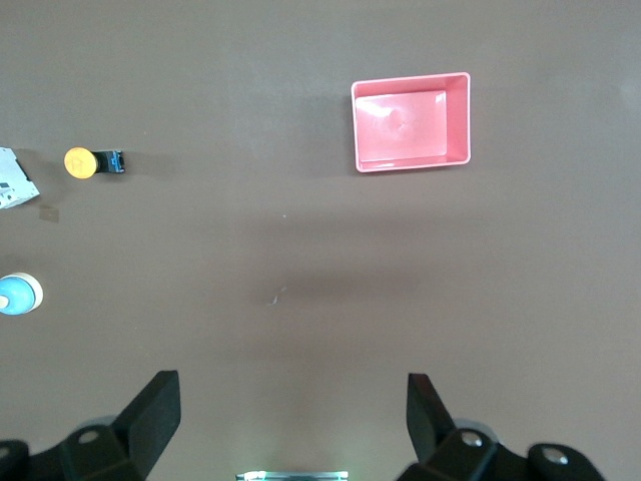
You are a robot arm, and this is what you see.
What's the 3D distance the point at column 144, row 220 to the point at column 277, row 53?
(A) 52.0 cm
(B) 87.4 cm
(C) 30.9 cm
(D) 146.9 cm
C
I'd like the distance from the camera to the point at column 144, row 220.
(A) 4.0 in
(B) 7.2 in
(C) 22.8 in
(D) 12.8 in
C
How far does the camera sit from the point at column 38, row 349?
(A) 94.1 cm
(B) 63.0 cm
B
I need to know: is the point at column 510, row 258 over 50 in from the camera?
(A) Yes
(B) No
B
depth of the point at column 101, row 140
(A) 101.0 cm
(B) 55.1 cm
B
